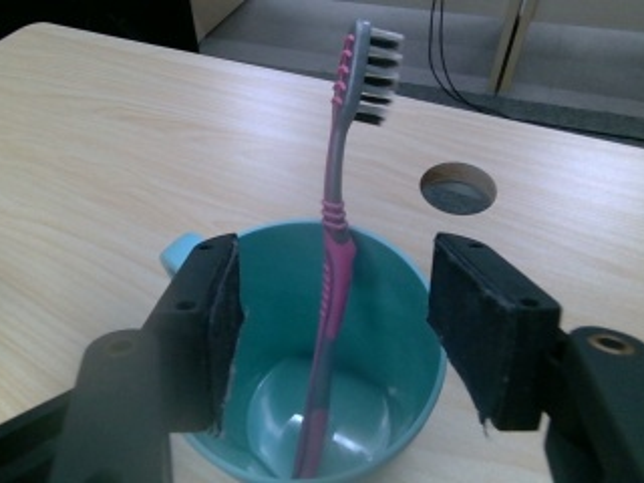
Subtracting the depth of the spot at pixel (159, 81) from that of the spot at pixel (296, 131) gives -62 millimeters.
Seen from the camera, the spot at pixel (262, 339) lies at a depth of 203 millimeters.
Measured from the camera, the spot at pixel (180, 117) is 374 millimeters away.
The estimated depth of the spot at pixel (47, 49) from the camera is 475 millimeters.
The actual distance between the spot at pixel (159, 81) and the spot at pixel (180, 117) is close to 70 millimeters.
